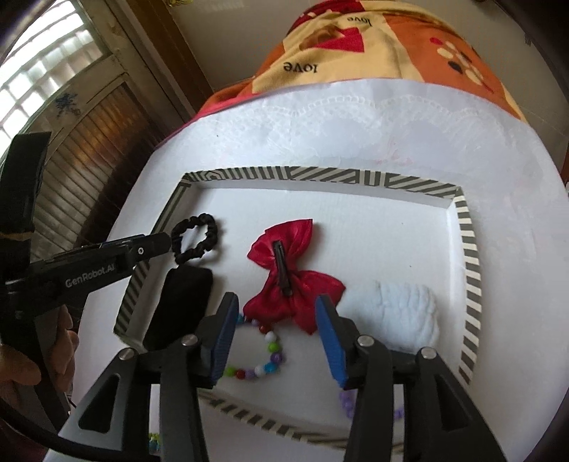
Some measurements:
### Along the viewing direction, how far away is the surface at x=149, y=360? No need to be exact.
3 inches

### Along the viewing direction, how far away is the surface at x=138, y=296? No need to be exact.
8 inches

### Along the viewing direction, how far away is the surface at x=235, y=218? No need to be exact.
10 inches

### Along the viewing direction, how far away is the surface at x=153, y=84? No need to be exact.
16 inches

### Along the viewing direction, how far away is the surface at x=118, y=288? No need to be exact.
10 inches

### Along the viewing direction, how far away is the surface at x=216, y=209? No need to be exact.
10 inches

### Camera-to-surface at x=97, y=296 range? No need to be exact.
11 inches

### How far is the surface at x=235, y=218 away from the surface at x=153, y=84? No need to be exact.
21 inches

